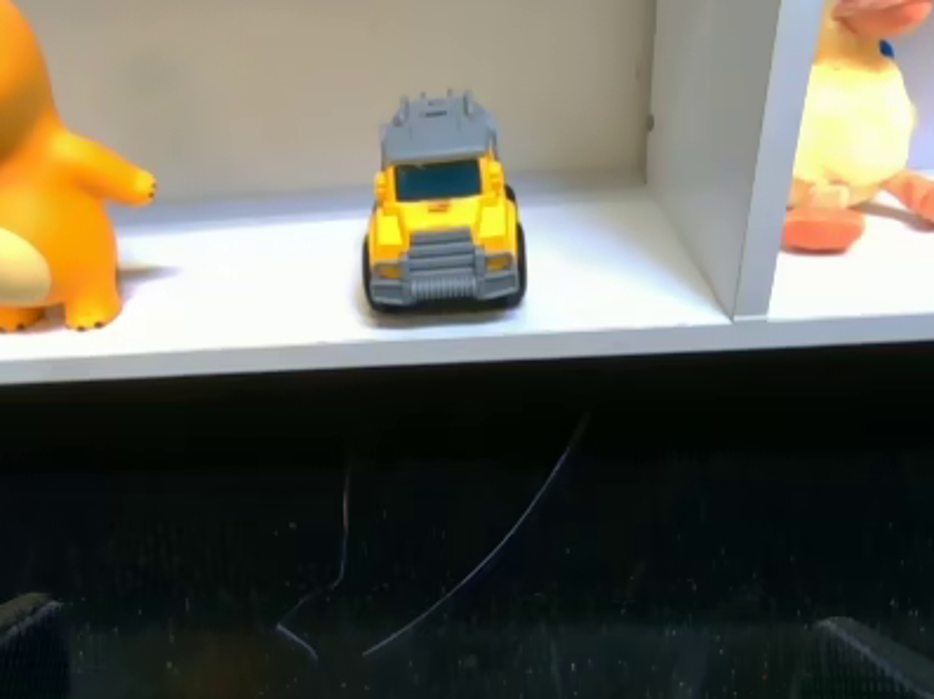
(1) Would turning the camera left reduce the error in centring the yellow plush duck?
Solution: no
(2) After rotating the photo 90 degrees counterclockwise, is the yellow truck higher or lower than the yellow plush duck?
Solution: lower
